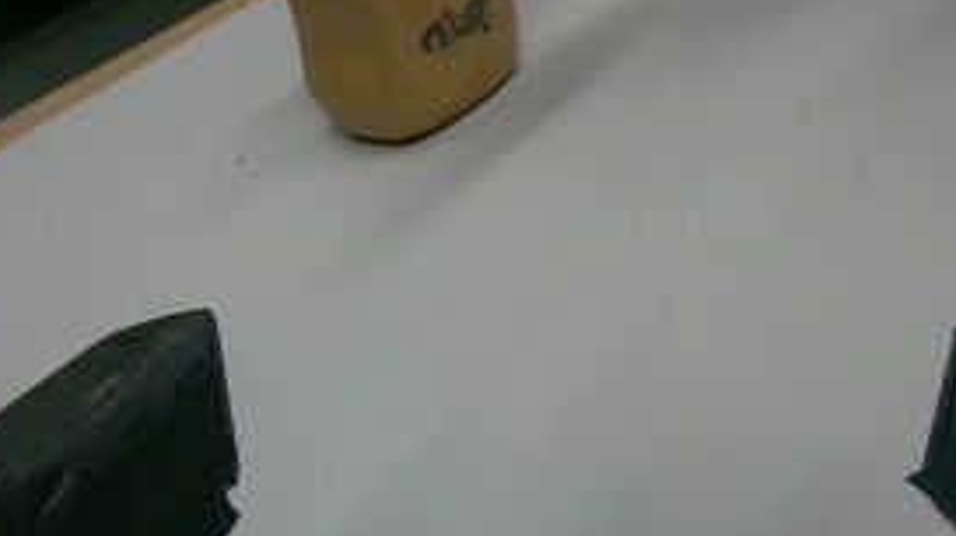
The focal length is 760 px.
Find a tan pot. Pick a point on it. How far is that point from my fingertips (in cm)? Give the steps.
Where the fingertips would meet: at (594, 421), depth ≈ 11.2 cm
Tan pot: at (404, 19), depth ≈ 25.0 cm
Forward = object depth − fingertip depth = 25.0 − 11.2 = 13.8 cm
Right of the fingertips ≈ -4.9 cm
Down from the fingertips ≈ -12.5 cm
Distance = √(forward² + right² + down²) = √(13.8² + (-4.9)² + (-12.5)²) = 19.3 cm
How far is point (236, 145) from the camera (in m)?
0.311
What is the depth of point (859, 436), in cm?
15.8
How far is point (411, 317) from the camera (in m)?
0.213
